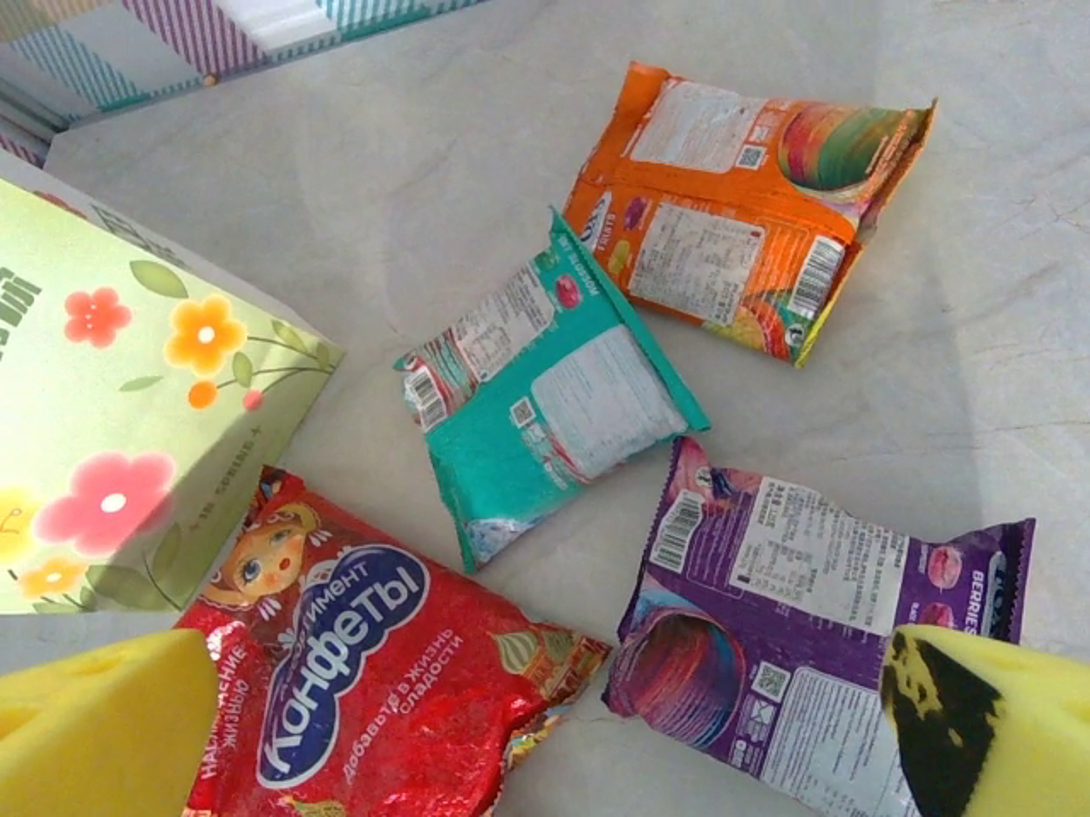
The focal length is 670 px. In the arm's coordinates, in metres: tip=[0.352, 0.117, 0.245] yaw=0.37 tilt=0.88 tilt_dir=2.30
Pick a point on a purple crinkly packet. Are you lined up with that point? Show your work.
Purple crinkly packet: at (770, 599)
Where the gripper would land, going straight down: (741, 653)
Error right in the image ≈ 0.013 m
Error up in the image ≈ 0.020 m
Image right, in the arm's axes = (cos(yaw), sin(yaw)) = (cos(0.37), sin(0.37)) = (0.932, 0.362)
Image up, in the arm's axes = (-sin(yaw), cos(yaw)) = (-0.362, 0.932)
Move = error right × image right + error up × image up = 0.013 × (0.932, 0.362) + 0.020 × (-0.362, 0.932) = (0.005, 0.023) m
Target = tip + move = (0.352, 0.117) + (0.005, 0.023) = (0.357, 0.140) m
Distance to move = √(0.005² + 0.023²) = 0.024 m
Lined up (within 0.02 m)? 0.024 ≥ 0.02, so no
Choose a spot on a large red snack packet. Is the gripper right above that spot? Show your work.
Large red snack packet: at (387, 685)
Where the gripper would land, going straight down: (741, 653)
Error right in the image ≈ -0.153 m
Error up in the image ≈ -0.012 m
Image right, in the arm's axes = (cos(yaw), sin(yaw)) = (cos(0.37), sin(0.37)) = (0.932, 0.362)
Image up, in the arm's axes = (-sin(yaw), cos(yaw)) = (-0.362, 0.932)
Move = error right × image right + error up × image up = -0.153 × (0.932, 0.362) + (-0.012) × (-0.362, 0.932) = (-0.138, -0.067) m
Target = tip + move = (0.352, 0.117) + (-0.138, -0.067) = (0.214, 0.050) m
Distance to move = √((-0.138)² + (-0.067)²) = 0.153 m
Lined up (within 0.02 m)? 0.153 ≥ 0.02, so no
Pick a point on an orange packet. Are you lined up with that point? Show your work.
Orange packet: at (724, 205)
Where the gripper would land, going straight down: (741, 653)
Error right in the image ≈ 0.015 m (as if seen from straight overhead; perspective puts the point's pixel left of the landing spot)
Error up in the image ≈ 0.204 m
Image right, in the arm's axes = (cos(yaw), sin(yaw)) = (cos(0.37), sin(0.37)) = (0.932, 0.362)
Image up, in the arm's axes = (-sin(yaw), cos(yaw)) = (-0.362, 0.932)
Move = error right × image right + error up × image up = 0.015 × (0.932, 0.362) + 0.204 × (-0.362, 0.932) = (-0.060, 0.196) m
Target = tip + move = (0.352, 0.117) + (-0.060, 0.196) = (0.292, 0.313) m
Distance to move = √((-0.060)² + 0.196²) = 0.205 m
Lined up (within 0.02 m)? 0.205 ≥ 0.02, so no
